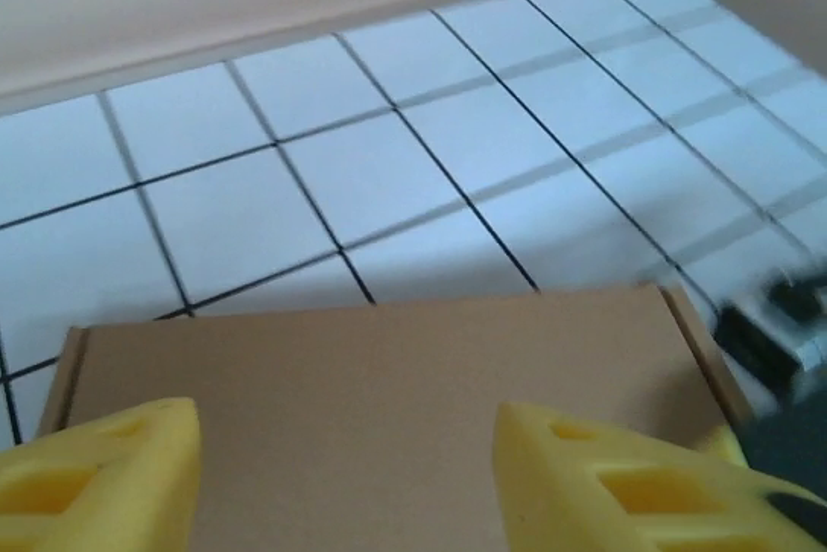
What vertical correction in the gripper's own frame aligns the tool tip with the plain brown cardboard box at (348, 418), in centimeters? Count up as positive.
-11.4
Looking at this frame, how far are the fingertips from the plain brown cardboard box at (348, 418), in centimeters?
16.1
